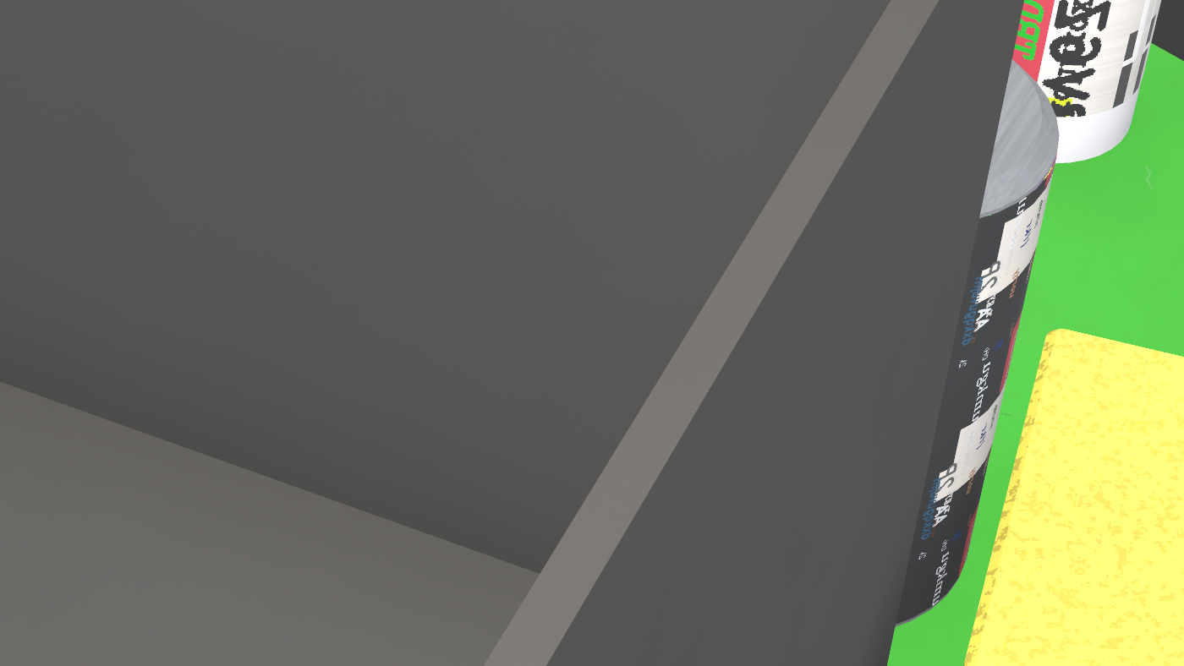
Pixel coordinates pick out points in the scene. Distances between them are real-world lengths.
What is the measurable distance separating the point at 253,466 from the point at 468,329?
3.05 inches

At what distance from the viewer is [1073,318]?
0.73m

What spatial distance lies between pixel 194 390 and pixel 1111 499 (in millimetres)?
197

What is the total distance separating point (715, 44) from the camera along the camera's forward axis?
0.55 m

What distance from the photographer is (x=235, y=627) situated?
635 mm

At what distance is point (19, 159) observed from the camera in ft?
2.09

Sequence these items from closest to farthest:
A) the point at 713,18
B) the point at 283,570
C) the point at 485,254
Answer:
the point at 713,18
the point at 485,254
the point at 283,570

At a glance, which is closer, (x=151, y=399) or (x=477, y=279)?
(x=477, y=279)

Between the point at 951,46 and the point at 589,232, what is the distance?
134 millimetres

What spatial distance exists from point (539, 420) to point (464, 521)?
3.9 centimetres

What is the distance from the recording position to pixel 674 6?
54.7 centimetres

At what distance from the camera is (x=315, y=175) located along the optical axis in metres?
0.61

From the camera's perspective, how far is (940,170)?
497mm

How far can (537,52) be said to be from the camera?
1.856 ft

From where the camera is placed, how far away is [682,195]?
0.57m

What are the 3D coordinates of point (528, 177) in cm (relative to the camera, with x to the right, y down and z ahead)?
(-1.2, -3.0, 58.5)

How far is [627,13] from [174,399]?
16.6 cm

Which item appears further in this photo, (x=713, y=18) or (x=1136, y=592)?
(x=1136, y=592)

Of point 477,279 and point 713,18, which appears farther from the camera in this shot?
point 477,279

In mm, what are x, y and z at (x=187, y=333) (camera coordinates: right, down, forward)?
(-86, 0, 651)

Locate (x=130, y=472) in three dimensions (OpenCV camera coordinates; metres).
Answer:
(-0.101, 0.030, 0.667)

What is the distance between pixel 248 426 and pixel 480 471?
0.183 ft

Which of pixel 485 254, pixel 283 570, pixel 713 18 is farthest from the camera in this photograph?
pixel 283 570
